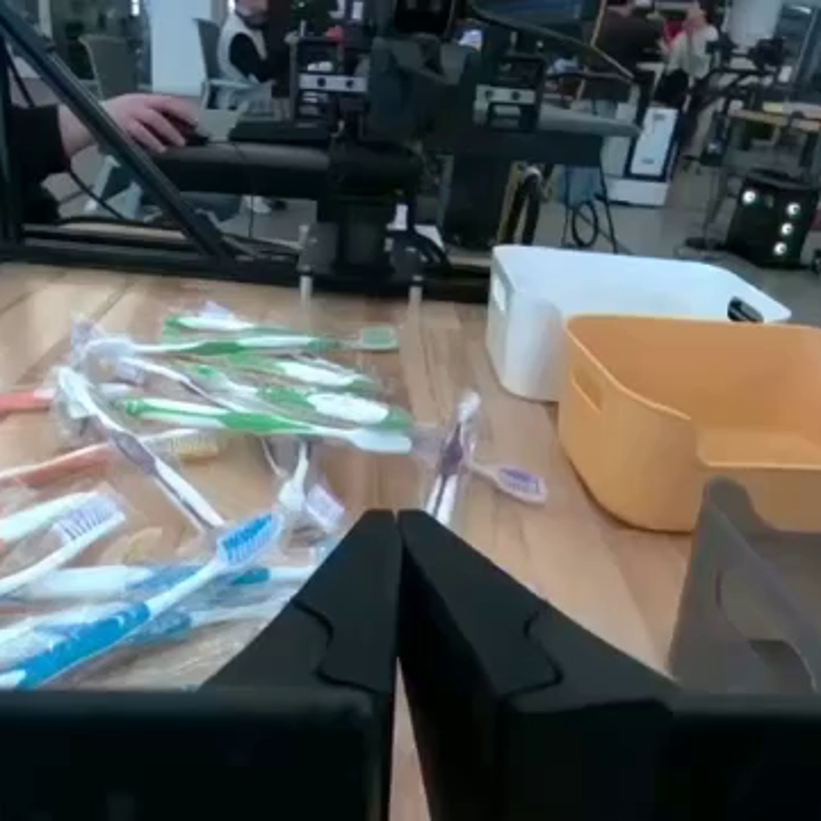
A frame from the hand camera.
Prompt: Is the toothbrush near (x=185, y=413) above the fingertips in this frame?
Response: yes

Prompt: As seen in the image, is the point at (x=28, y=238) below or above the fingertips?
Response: above

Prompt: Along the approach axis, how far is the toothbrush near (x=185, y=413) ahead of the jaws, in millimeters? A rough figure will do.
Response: 315 mm

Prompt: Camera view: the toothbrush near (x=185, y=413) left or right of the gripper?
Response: left

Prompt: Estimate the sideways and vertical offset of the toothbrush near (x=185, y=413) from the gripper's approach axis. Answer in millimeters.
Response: left: 95 mm, down: 99 mm

